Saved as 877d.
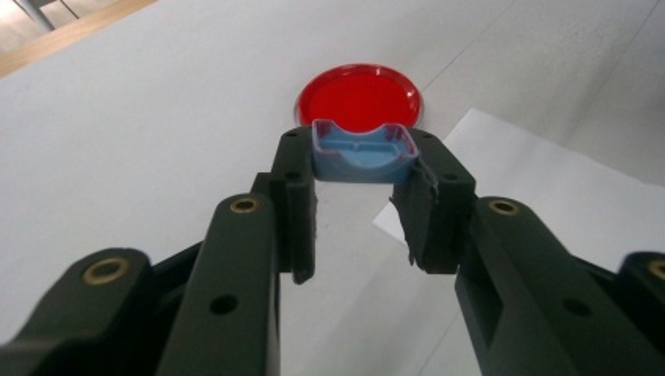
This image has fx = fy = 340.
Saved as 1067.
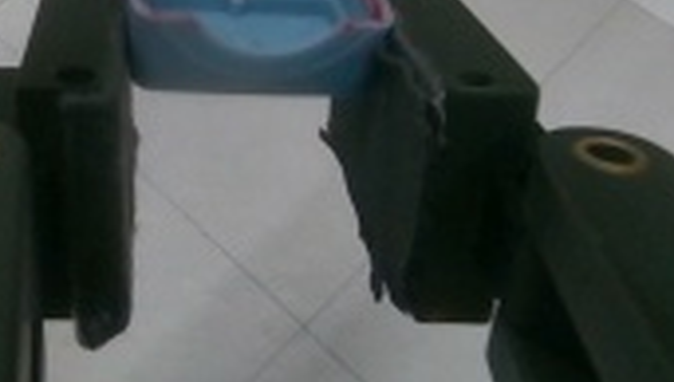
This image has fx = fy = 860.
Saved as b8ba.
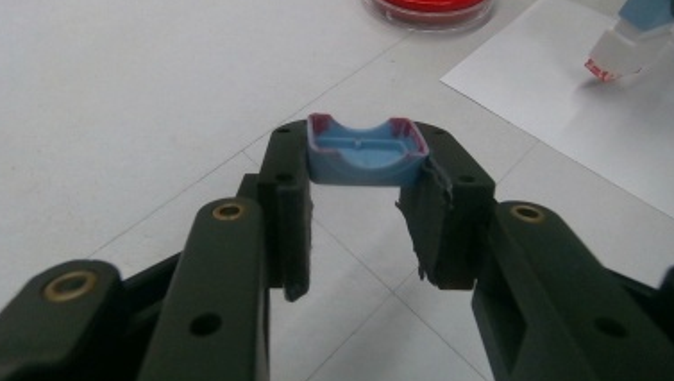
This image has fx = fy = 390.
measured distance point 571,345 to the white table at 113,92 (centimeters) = 22
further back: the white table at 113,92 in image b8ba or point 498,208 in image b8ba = white table at 113,92 in image b8ba
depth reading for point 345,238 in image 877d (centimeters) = 17
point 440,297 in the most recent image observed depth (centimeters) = 14
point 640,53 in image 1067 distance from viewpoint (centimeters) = 18
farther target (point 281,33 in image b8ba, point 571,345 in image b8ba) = point 281,33 in image b8ba
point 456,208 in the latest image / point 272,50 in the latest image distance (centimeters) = 17
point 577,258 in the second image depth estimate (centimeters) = 7
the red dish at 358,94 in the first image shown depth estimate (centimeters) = 22
